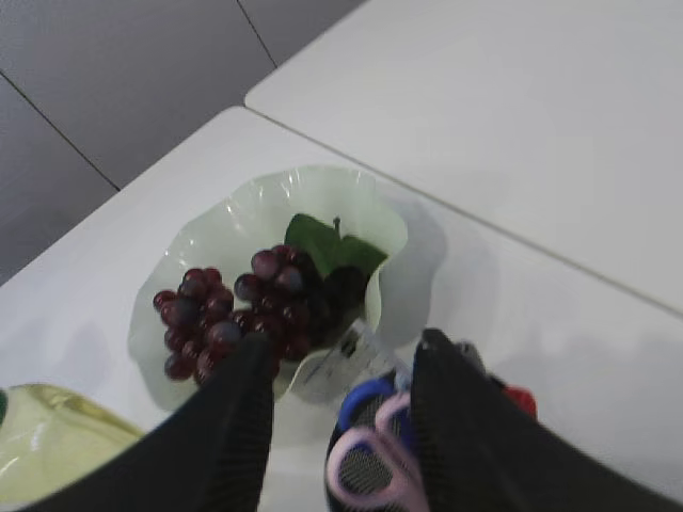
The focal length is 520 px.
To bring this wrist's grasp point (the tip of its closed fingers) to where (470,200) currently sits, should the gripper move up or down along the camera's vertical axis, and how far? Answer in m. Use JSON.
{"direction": "up", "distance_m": 0.054}

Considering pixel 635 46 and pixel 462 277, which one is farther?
pixel 635 46

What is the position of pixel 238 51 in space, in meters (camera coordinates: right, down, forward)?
(-0.211, -0.370, 1.052)

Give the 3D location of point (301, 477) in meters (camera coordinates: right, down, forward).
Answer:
(-0.026, 0.146, 0.320)

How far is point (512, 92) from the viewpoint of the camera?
0.480 metres

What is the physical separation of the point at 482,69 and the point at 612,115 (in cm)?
15.6

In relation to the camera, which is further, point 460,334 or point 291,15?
point 291,15

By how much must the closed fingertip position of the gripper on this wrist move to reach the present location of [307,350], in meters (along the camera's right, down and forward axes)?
(-0.020, 0.043, 0.192)

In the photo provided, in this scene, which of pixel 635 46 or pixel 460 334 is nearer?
pixel 460 334

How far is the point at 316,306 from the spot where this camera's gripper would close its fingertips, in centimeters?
20.6

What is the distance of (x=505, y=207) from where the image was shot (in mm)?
391

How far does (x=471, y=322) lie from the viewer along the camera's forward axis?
1.111 feet

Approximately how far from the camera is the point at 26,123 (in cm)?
87.8

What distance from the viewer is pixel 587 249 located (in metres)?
0.337

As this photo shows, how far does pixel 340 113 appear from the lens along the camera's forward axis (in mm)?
590

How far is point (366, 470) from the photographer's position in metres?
0.206

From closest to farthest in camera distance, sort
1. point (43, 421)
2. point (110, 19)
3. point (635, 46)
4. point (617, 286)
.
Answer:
point (43, 421)
point (617, 286)
point (635, 46)
point (110, 19)

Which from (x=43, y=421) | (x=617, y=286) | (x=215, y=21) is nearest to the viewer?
(x=43, y=421)

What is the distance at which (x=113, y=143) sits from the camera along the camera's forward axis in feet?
3.208

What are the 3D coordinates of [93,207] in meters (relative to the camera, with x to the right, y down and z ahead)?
(-0.477, -0.055, 1.004)

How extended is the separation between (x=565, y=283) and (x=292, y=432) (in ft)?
0.650

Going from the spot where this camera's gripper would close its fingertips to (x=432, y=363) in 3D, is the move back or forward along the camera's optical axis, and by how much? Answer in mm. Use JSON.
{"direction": "back", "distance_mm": 21}

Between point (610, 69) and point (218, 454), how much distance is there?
1.561 ft

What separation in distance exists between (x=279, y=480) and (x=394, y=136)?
0.326 m

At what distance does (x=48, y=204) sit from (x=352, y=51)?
634 millimetres

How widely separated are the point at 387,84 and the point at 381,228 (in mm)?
272

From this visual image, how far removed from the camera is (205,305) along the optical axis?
1.145ft
